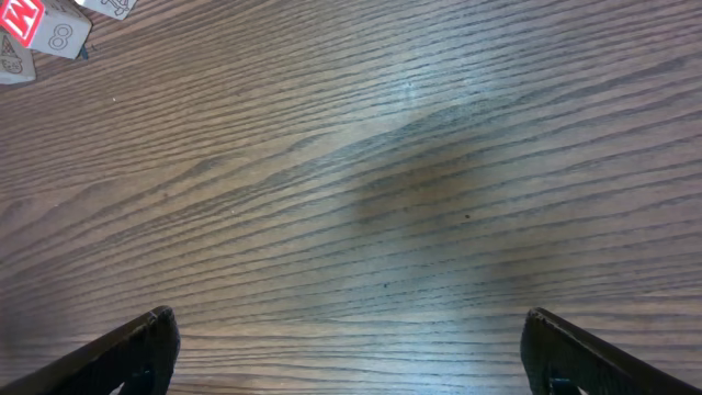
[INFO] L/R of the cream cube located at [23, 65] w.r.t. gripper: left
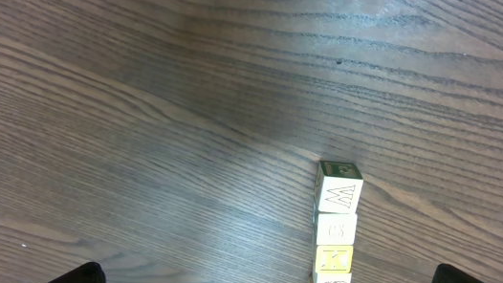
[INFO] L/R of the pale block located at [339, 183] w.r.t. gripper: right
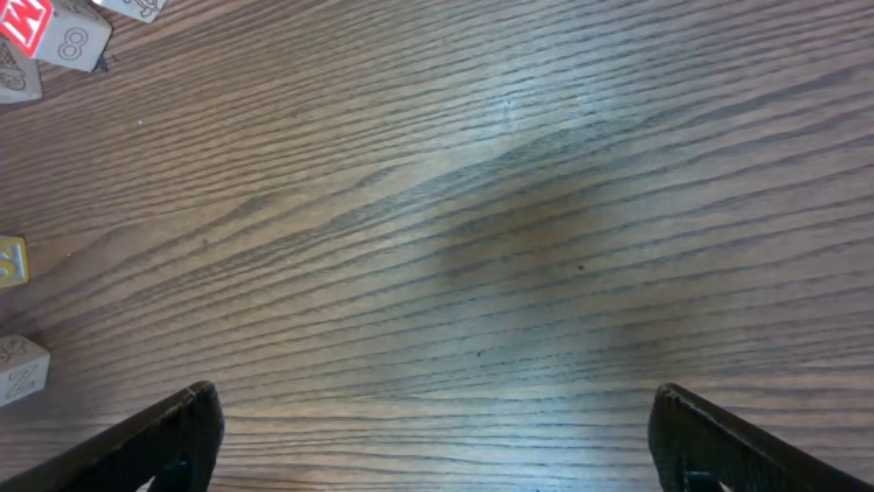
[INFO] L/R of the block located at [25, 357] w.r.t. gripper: left
